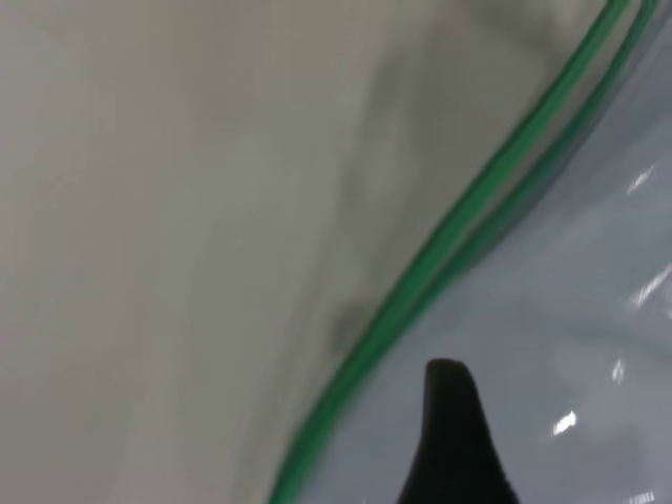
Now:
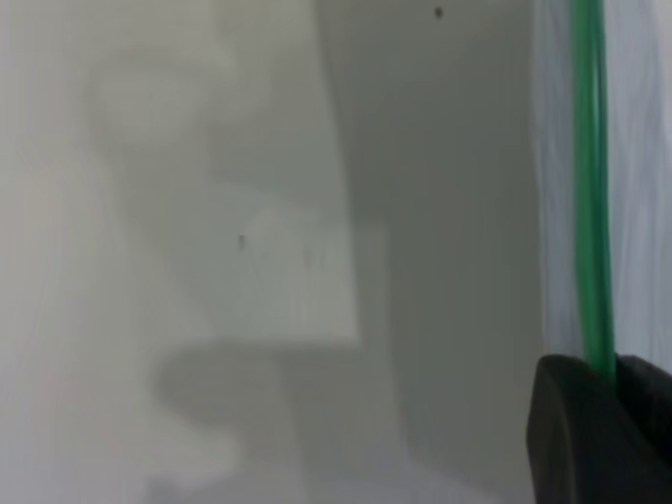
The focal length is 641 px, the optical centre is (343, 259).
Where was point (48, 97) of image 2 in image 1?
[223, 236]
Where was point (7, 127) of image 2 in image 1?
[190, 261]
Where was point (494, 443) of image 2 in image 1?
out of view
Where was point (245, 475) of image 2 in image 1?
out of view
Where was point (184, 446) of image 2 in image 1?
out of view
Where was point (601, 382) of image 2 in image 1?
on the gripper
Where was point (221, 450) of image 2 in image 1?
out of view
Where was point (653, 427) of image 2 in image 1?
on the gripper
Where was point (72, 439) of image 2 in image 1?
out of view
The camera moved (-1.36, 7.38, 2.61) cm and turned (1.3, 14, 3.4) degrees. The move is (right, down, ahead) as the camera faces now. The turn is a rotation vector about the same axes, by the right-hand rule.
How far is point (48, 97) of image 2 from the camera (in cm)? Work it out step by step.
In image 1: (223, 236)
Lens distortion: small
Corrected for the turn = (223, 236) rotated by (-1.3, -14, -3.4) degrees = (49, 262)
Shift in y = 262 − 97 = 165 px
Pixels from centre = 262 − 259 = 3 px
Depth = (focal length × move down − pixels from centre × move ahead) ÷ shift = (641 × 7.38 − 3 × 2.61) ÷ 165 = (4730.58 − 7.83) ÷ 165 = 4722.75 ÷ 165 = 28.6 cm
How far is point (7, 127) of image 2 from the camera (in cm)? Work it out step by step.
In image 1: (190, 261)
Lens distortion: small
Corrected for the turn = (190, 261) rotated by (-1.3, -14, -3.4) degrees = (11, 291)
Shift in y = 291 − 127 = 164 px
Pixels from centre = 291 − 259 = 32 px
Depth = (focal length × move down − pixels from centre × move ahead) ÷ shift = (641 × 7.38 − 32 × 2.61) ÷ 164 = (4730.58 − 83.52) ÷ 164 = 4647.06 ÷ 164 = 28.3 cm
